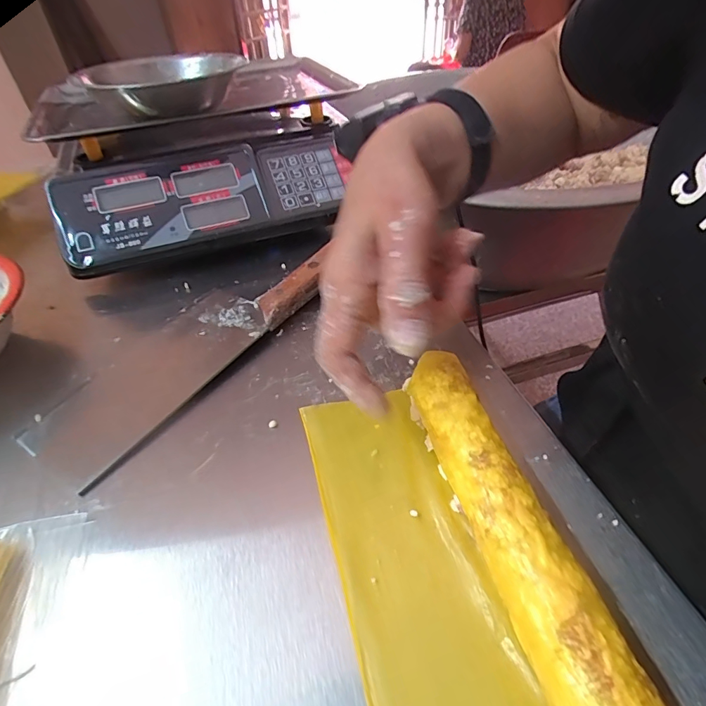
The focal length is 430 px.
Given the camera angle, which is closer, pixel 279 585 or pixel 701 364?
pixel 701 364

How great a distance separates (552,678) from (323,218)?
40.7 centimetres

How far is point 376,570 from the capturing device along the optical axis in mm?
215

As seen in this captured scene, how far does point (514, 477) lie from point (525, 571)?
0.044 m

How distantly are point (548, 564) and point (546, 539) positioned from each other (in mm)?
11

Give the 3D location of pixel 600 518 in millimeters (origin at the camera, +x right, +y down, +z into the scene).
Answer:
(135, 90, 235)

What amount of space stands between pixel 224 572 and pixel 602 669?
0.551 ft

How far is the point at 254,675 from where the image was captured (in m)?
0.187

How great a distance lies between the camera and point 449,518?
0.232m

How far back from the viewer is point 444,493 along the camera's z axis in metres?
0.244

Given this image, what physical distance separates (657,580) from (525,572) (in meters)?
0.076

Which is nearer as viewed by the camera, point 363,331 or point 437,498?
point 363,331

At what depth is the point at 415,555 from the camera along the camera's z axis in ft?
0.723

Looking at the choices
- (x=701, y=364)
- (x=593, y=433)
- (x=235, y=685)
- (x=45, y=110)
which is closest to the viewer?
(x=701, y=364)

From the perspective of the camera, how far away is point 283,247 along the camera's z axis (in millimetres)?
451

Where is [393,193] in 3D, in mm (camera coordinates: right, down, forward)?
(19, -77, 207)

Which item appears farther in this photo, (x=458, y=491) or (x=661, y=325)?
(x=458, y=491)

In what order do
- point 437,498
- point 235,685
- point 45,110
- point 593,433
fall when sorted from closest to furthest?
point 235,685 < point 437,498 < point 593,433 < point 45,110

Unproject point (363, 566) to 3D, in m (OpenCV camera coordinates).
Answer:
(0.005, 0.107, 0.216)

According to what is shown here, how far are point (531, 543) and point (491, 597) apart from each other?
3.4 cm

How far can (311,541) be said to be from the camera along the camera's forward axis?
228mm

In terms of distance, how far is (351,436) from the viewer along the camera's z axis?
0.885 ft

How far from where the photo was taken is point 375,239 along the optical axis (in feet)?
0.665
